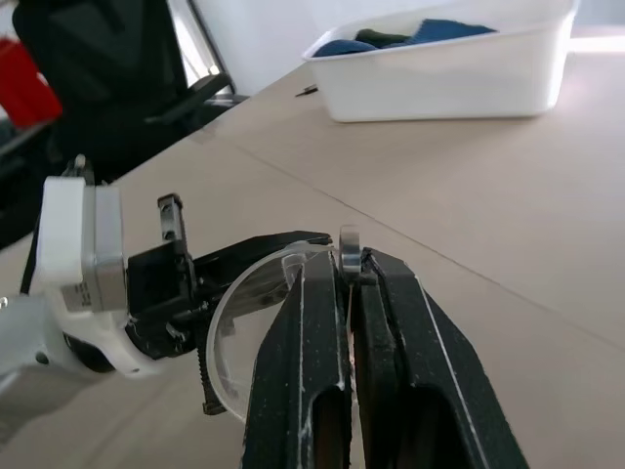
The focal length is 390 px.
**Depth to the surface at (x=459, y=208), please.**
304 millimeters

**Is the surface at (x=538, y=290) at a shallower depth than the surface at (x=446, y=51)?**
yes

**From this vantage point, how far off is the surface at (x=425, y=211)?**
314 millimeters

